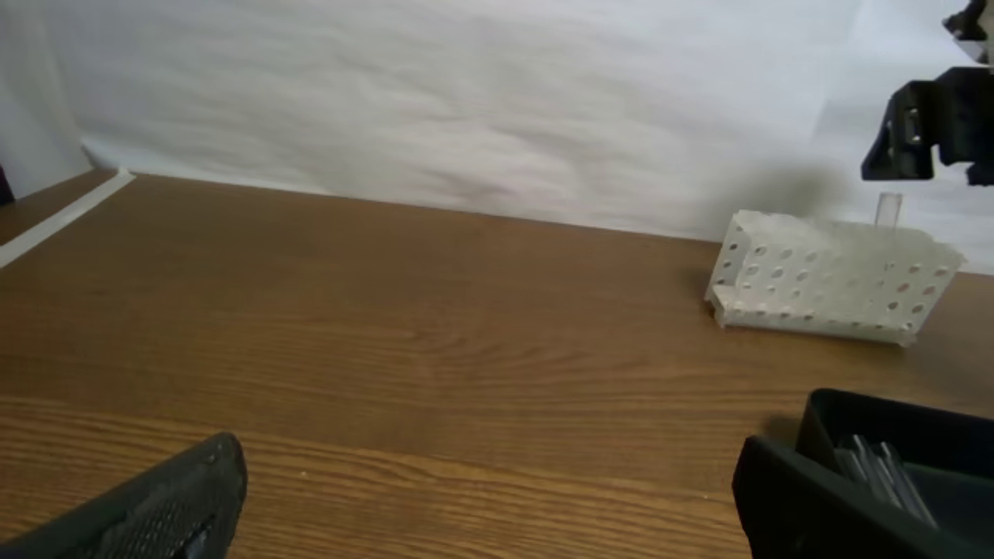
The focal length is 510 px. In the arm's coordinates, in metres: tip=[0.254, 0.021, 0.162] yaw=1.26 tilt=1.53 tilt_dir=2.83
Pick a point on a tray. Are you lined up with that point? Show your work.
Tray: pixel (917, 427)
Spot straight below the gripper: below the picture
Error right in the picture ≈ 0.289 m
Error up in the picture ≈ 0.193 m
Picture right, in the arm's axes = (cos(yaw), sin(yaw)) = (cos(1.26), sin(1.26)) = (0.306, 0.952)
Picture up, in the arm's axes = (-sin(yaw), cos(yaw)) = (-0.952, 0.306)
Move = error right × picture right + error up × picture up = 0.289 × (0.306, 0.952) + 0.193 × (-0.952, 0.306) = (-0.095, 0.334) m
New position = tip + move = (0.254, 0.021) + (-0.095, 0.334) = (0.159, 0.355) m
Distance to move = √((-0.095)² + 0.334²) = 0.347 m
Lined up (within 0.02 m)? 0.347 ≥ 0.02, so no
